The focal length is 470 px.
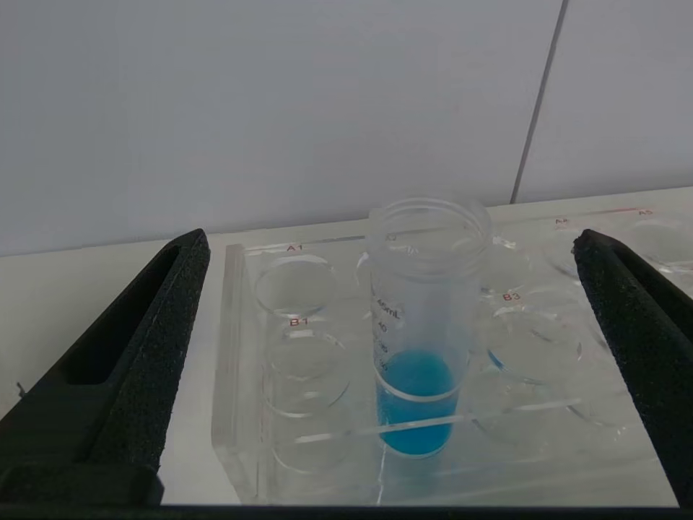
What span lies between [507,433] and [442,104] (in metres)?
0.181

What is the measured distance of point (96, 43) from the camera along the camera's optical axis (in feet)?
0.733

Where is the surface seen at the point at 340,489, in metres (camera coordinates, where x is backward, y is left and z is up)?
(-0.195, 0.003, -0.096)

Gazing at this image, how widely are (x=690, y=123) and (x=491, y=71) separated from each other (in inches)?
6.21

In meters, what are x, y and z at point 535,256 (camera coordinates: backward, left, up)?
(-0.245, -0.101, 0.002)

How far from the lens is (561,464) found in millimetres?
199

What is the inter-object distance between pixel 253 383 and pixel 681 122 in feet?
1.046

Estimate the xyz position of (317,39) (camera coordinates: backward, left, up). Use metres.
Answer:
(-0.235, 0.014, 0.112)

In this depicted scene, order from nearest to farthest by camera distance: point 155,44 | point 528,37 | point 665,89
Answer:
point 155,44
point 528,37
point 665,89

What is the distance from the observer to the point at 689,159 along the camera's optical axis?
32.8cm

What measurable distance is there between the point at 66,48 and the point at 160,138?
5.9cm

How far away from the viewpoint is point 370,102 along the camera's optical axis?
262 millimetres

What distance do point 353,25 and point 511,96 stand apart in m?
0.105

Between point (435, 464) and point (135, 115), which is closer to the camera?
point (435, 464)

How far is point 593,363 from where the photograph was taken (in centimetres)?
20.6

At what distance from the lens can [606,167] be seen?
32.1 centimetres

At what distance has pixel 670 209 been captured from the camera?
33.0 cm

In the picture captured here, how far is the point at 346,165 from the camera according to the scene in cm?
29.0

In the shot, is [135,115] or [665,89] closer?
[135,115]

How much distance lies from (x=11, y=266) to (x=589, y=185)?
39.0 centimetres

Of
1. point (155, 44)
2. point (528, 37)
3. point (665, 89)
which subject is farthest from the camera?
point (665, 89)

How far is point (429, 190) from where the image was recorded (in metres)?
0.313
